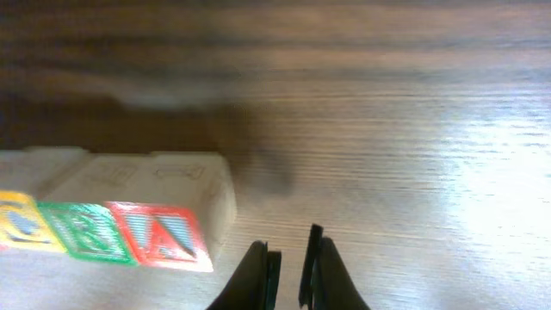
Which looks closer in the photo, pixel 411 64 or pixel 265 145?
pixel 411 64

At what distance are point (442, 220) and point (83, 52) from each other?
144 millimetres

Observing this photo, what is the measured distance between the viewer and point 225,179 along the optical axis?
10.9 cm

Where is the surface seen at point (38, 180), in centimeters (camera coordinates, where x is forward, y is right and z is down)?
(10.2, -8.6, 1.0)

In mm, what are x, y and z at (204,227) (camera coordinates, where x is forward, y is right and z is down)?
(93, -23, 24)

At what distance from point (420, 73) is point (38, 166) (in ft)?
0.46

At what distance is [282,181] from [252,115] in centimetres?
2.9

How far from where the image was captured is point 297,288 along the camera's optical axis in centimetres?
6.0

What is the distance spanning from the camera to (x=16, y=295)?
21.3cm

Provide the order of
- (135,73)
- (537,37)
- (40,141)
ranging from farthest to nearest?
(40,141) > (135,73) > (537,37)

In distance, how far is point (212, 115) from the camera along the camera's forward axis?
100 millimetres

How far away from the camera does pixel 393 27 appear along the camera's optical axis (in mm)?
76

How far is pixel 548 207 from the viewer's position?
0.10m

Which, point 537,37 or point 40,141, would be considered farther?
point 40,141

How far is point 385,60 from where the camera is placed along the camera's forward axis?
8.1 cm

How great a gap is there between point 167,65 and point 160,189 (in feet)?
0.14

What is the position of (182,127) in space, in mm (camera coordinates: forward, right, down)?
(105, -34, -10)

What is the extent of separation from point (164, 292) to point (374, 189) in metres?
0.14

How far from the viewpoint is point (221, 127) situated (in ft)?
0.33

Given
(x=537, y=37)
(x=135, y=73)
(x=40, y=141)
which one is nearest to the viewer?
(x=537, y=37)

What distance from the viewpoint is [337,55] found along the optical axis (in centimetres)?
8.2

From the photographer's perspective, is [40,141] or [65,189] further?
[40,141]

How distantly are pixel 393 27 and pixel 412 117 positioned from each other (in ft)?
0.09
